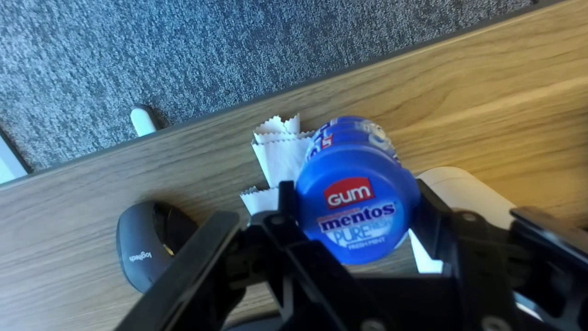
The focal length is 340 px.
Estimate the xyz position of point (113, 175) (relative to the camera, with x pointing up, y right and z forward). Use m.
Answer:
(-0.008, -0.144, 0.271)

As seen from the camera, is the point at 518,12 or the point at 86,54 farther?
the point at 86,54

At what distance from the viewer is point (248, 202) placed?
26.8 centimetres

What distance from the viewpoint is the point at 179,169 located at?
0.869 feet

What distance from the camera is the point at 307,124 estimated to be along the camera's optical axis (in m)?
0.24

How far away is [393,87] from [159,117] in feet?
3.08

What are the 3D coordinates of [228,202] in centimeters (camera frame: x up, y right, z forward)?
(-3.0, -5.3, 27.4)

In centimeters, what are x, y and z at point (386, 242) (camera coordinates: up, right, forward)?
(-3.3, 4.0, 14.5)

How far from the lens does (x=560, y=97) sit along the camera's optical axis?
224 mm

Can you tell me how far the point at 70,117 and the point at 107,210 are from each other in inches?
37.64

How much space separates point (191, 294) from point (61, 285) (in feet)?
1.04

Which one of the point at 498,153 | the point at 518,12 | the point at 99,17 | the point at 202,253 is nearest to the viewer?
the point at 202,253

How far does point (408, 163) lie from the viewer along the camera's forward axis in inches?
9.86

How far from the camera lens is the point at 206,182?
0.27 metres

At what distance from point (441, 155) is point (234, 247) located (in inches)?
7.48

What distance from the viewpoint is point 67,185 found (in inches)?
10.93

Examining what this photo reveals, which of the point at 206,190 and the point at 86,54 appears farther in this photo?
the point at 86,54

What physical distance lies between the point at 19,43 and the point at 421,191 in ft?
4.01

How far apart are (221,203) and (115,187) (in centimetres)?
8.7

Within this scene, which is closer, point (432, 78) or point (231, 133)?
point (432, 78)

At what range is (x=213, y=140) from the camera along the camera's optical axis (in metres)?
0.25

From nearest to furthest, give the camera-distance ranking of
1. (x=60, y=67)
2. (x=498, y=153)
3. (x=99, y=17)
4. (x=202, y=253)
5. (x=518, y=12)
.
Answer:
(x=202, y=253) < (x=518, y=12) < (x=498, y=153) < (x=99, y=17) < (x=60, y=67)

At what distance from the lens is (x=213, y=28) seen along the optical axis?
917mm
